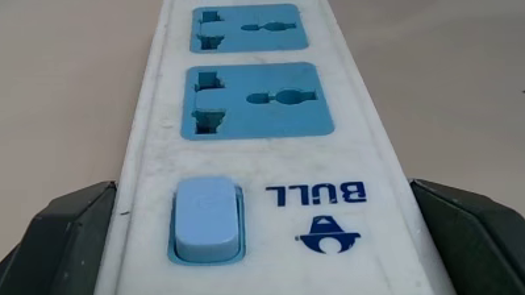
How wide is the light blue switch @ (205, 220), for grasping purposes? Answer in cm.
about 1.2 centimeters
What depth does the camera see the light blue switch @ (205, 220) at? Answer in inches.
about 3.4 inches
